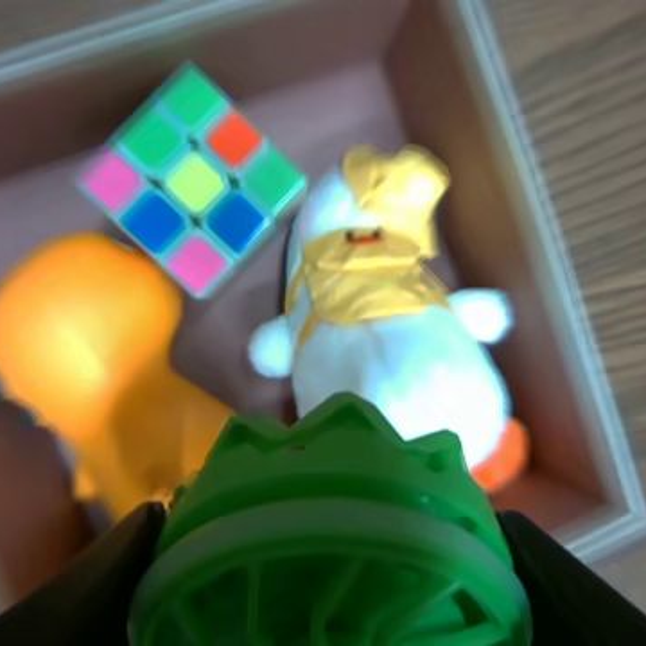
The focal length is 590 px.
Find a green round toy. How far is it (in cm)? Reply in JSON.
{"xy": [331, 544], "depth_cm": 6.5}
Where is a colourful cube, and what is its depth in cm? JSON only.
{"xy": [192, 182], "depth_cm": 19.6}
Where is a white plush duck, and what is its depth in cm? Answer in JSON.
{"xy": [379, 338], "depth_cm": 19.8}
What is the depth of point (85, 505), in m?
0.247
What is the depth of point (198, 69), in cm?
19.1
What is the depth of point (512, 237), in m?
0.197
